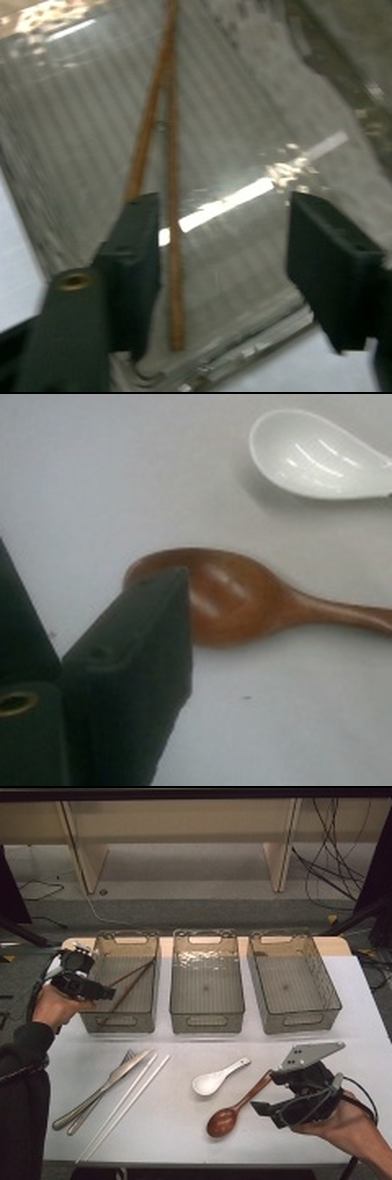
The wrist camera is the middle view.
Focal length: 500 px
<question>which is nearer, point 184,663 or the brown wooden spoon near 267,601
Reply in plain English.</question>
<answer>Of the brown wooden spoon near 267,601 and point 184,663, the one nearer the lens is point 184,663.</answer>
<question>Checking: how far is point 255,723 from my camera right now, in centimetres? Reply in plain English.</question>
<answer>The z-distance from the camera to point 255,723 is 19.3 cm.</answer>
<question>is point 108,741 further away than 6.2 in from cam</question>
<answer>No.</answer>
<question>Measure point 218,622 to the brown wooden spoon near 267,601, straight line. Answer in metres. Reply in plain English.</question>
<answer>Measured in 3D, the distance from point 218,622 to the brown wooden spoon near 267,601 is 0.020 m.</answer>
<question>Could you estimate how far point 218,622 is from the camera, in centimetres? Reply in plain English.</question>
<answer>Along the camera's viewing axis, point 218,622 is 19.6 cm out.</answer>
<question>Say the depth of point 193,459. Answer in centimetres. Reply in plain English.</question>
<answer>From the lens, point 193,459 is about 25.0 cm away.</answer>
